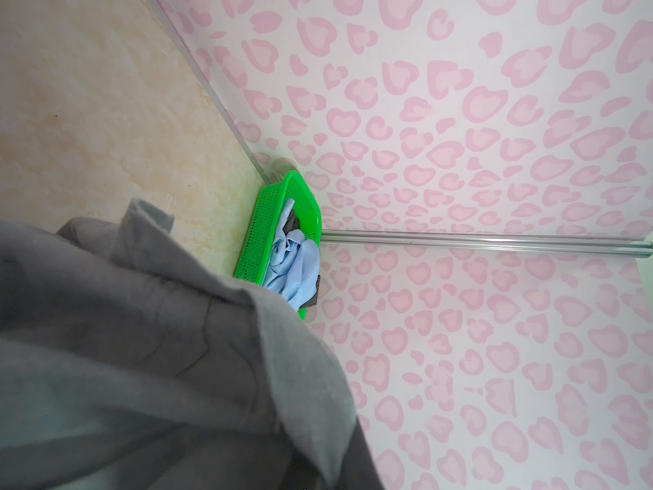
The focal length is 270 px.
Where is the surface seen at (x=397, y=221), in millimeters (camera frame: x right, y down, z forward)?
(217, -67, 829)

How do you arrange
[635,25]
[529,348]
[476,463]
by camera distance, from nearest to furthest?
[635,25]
[476,463]
[529,348]

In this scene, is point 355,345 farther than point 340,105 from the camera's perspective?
Yes

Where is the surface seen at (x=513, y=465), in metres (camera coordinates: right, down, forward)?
(0.406, 0.444, 0.586)

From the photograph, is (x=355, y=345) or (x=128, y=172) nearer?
(x=128, y=172)

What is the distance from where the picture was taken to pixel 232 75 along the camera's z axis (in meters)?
0.542

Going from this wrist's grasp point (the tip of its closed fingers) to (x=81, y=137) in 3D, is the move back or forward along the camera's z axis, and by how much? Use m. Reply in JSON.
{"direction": "forward", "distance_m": 0.256}

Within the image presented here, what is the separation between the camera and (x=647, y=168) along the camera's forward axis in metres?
0.534

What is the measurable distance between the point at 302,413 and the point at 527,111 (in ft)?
2.033

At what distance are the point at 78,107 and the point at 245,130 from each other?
13.44 inches

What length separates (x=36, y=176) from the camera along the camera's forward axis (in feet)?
1.020

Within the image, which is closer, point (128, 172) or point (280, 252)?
point (128, 172)

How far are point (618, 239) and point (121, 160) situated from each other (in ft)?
3.583

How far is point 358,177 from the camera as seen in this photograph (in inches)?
27.94

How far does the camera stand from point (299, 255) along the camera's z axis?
2.100ft

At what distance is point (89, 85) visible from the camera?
14.05 inches

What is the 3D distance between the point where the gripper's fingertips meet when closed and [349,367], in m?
0.727

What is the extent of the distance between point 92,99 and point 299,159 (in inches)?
16.27

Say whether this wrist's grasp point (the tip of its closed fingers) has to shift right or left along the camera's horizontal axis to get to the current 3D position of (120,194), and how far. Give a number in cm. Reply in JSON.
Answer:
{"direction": "left", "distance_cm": 29.6}

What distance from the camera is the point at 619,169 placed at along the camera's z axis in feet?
1.796

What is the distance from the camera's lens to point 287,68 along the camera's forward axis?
0.509m

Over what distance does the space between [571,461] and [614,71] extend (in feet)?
2.268

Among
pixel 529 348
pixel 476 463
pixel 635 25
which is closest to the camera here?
pixel 635 25

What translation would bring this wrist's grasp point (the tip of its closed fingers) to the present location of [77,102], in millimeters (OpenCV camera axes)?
(-311, -218, 251)

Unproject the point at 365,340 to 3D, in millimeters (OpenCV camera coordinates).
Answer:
(112, 257, 788)

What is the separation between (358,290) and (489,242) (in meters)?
0.404

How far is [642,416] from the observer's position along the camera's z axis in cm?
56.7
